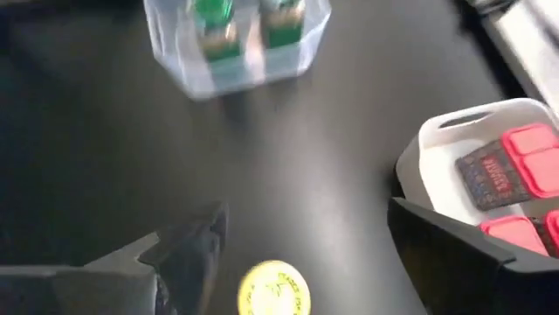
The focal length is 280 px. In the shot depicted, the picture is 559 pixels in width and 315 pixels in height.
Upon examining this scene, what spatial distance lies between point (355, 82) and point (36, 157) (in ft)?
1.380

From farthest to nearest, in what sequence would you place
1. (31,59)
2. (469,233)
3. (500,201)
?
(31,59), (500,201), (469,233)

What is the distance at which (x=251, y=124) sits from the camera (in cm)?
36.7

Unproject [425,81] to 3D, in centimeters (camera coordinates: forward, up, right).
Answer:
(40.0, 11.0, 20.3)

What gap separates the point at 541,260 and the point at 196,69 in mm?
333

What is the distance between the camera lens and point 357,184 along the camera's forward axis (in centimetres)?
34.0

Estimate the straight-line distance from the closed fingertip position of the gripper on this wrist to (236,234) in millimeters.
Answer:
224

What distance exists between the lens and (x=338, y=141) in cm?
36.1

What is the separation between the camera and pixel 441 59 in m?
0.417

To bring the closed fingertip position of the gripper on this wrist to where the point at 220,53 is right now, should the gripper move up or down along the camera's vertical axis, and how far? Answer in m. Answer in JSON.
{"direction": "up", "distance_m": 0.136}

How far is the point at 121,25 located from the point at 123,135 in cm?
19.2

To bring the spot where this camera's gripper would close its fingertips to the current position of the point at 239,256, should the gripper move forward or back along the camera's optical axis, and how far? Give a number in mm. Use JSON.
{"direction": "forward", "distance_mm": 196}

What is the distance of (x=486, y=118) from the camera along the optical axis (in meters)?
0.294

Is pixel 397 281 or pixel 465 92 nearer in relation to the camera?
pixel 397 281

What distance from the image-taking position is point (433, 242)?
79 mm

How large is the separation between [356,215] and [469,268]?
0.265 metres

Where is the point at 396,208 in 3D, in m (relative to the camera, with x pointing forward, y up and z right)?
(0.101, -0.018, 0.041)

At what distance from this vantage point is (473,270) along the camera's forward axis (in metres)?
0.065

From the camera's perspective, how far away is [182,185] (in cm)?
33.5

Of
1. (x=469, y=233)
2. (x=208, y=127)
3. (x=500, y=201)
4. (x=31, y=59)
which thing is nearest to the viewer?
(x=469, y=233)

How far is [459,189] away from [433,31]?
10.16 inches

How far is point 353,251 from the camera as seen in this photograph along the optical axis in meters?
0.310

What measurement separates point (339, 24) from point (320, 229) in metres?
0.315

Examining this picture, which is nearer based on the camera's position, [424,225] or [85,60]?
[424,225]

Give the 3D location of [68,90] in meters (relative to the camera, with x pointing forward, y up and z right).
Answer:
(0.382, 0.093, -0.291)

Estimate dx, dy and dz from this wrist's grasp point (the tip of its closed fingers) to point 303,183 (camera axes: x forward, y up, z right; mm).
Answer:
(230, -10, 14)
